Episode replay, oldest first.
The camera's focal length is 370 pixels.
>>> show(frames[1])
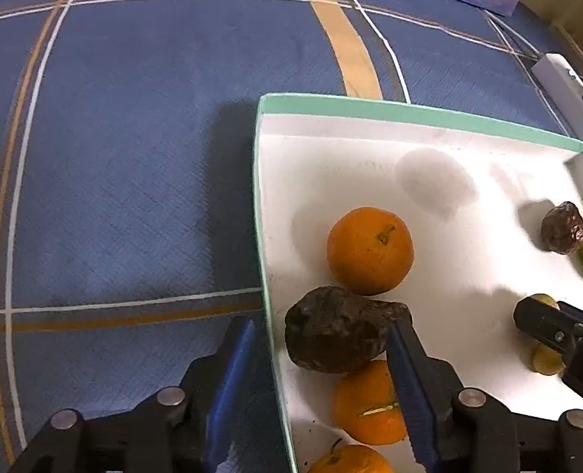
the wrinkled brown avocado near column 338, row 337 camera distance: 5.0 inches
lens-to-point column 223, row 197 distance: 6.9 inches
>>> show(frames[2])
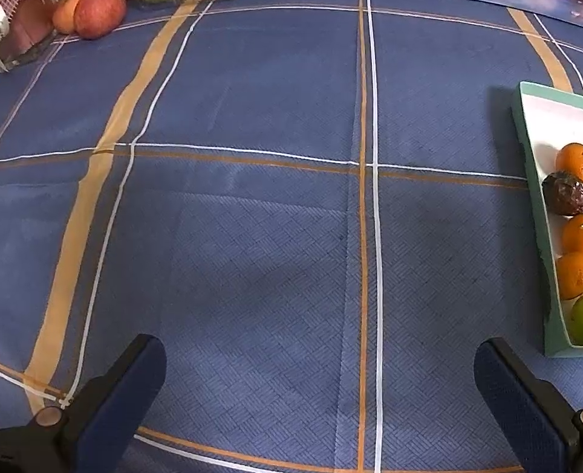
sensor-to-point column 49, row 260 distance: 10.0 inches
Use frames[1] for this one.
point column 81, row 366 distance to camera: 5.2 inches
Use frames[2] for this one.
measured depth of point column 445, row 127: 10.8 inches
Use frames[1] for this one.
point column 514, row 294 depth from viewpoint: 7.5 inches
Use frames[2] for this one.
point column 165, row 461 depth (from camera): 7.3 inches
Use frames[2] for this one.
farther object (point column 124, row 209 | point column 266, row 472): Point column 124, row 209
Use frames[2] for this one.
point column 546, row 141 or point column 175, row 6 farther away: Point column 175, row 6
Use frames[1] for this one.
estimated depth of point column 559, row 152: 9.6 inches
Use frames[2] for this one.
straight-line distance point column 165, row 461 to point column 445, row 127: 12.4 inches
